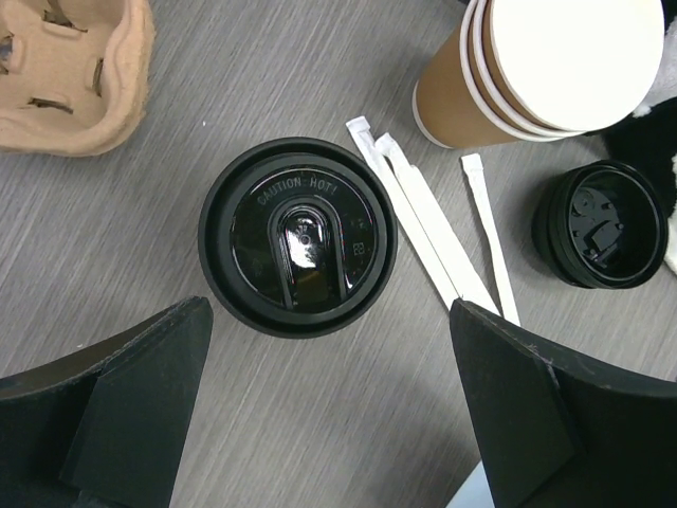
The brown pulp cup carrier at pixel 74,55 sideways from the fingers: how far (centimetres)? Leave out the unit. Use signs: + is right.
-14.2
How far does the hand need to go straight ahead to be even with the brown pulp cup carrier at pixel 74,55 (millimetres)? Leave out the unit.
150
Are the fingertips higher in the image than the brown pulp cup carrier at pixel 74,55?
no
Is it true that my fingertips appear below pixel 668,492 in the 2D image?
no
